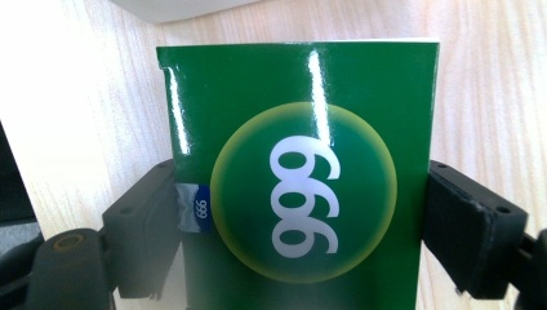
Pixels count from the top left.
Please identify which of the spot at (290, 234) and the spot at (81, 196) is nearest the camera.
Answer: The spot at (290, 234).
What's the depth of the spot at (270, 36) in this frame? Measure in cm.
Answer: 15.3 centimeters.
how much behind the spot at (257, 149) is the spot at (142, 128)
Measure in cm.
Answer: 8.3 centimeters.
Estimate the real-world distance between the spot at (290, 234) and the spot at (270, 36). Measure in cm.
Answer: 11.3 centimeters.
